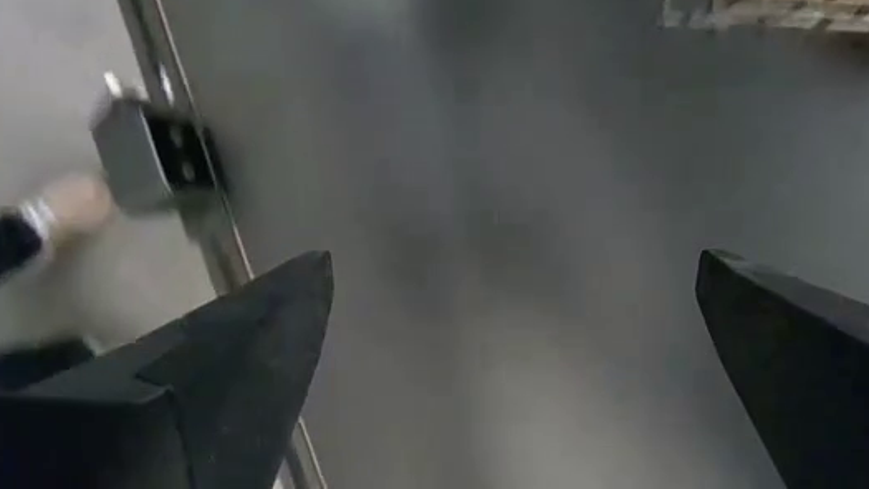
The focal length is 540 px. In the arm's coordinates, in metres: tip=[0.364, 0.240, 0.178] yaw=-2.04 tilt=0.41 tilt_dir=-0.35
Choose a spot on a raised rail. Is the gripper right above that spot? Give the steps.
Raised rail: pixel (168, 191)
Going straight down, the gripper lands at: (516, 240)
Gap right in the image ≈ -0.162 m
Gap up in the image ≈ 0.025 m
Image right, in the arm's axes = (cos(yaw), sin(yaw)) = (cos(-2.04), sin(-2.04)) = (-0.452, -0.892)
Image up, in the arm's axes = (-sin(yaw), cos(yaw)) = (0.892, -0.452)
Move = gap right × image right + gap up × image up = -0.162 × (-0.452, -0.892) + 0.025 × (0.892, -0.452) = (0.096, 0.133) m
Goal = tip + move = (0.364, 0.240) + (0.096, 0.133) = (0.460, 0.373) m
Length of the move = √(0.096² + 0.133²) = 0.164 m
Lined up (within 0.02 m)? 0.164 ≥ 0.02, so no
